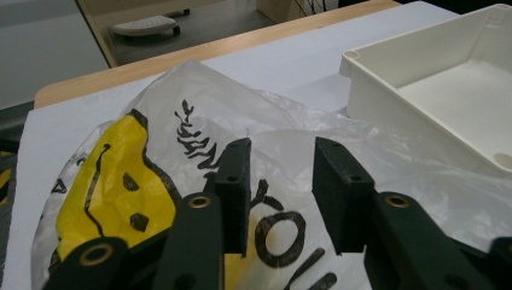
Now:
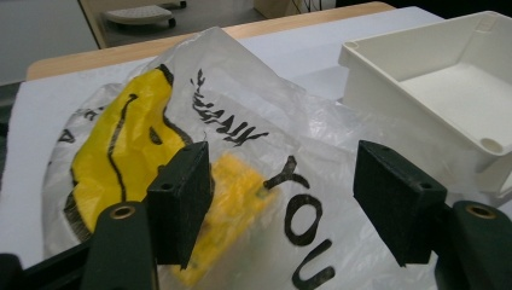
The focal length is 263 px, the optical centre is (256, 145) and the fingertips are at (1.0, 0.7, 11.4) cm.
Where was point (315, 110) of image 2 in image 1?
[315, 126]
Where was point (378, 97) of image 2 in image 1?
[381, 108]
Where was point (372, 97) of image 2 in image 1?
[375, 107]
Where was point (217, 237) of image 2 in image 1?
out of view
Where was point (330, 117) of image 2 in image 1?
[333, 130]
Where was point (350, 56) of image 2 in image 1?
[351, 66]
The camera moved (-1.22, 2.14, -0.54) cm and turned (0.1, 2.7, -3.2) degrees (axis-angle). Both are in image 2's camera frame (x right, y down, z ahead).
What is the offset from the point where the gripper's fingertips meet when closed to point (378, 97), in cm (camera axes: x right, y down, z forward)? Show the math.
In image 1: (381, 108)
Lens distortion: small
Without the rotation = (381, 108) rotated by (-0.1, -2.7, 3.2) degrees = (368, 116)
Parallax in y = 116 - 97 = 19 px
Pixels from centre = 116 - 145 = -29 px
Depth = (focal length × move down - pixels from centre × move ahead) / parallax = (263 × 2.14 - (-29) × (-0.54)) / 19 = (562.82 - 15.66) / 19 = 547.16 / 19 = 28.8 cm
Right of the camera = (x - centre x) × depth / focal length = (378 - 256) × 28.8 / 263 = 13.4 cm
Down from the camera = (y - centre y) × depth / focal length = (97 - 145) × 28.8 / 263 = -5.3 cm
Offset = (right, down, depth) - fingertips = (13.4, -5.3, 28.8) - (1.0, 0.7, 11.4) = (12.4, -6.0, 17.4) cm
If I closed now, would that point be between the fingertips? no
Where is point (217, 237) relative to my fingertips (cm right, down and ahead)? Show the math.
In image 1: out of view, so can't triangulate
Depth ≈ 11.7 cm
Right of the camera = (x - centre x) × depth / focal length = (217 - 256) × 11.7 / 263 = -1.7 cm
Down from the camera = (y - centre y) × depth / focal length = (237 - 145) × 11.7 / 263 = 4.1 cm
Offset = (right, down, depth) - fingertips = (-1.7, 4.1, 11.7) - (1.0, 0.7, 11.4) = (-2.7, 3.4, 0.3) cm
If I closed now, would that point be between the fingertips? no
